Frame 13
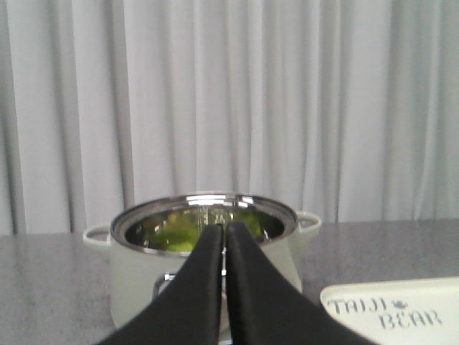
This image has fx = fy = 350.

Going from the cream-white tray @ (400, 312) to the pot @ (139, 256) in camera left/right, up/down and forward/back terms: 0.314 m left, 0.099 m up and 0.100 m back.
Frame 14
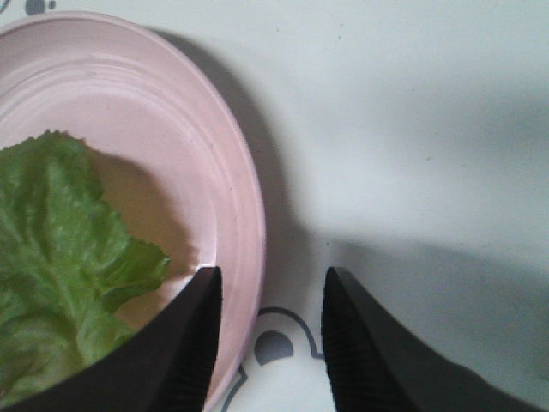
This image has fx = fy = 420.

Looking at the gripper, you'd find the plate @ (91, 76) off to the left in this shot.
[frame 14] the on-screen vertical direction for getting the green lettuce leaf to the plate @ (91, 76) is up
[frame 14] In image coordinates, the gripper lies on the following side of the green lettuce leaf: right.
